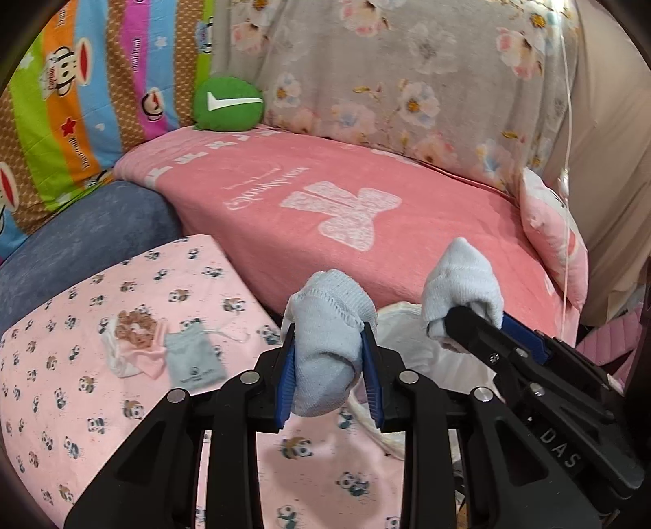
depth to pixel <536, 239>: 49.9 centimeters
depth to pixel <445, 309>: 12.3 centimeters
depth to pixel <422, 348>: 43.3 centimeters
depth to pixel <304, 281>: 47.5 centimeters
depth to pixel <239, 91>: 90.5 centimeters
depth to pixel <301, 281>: 47.9 centimeters
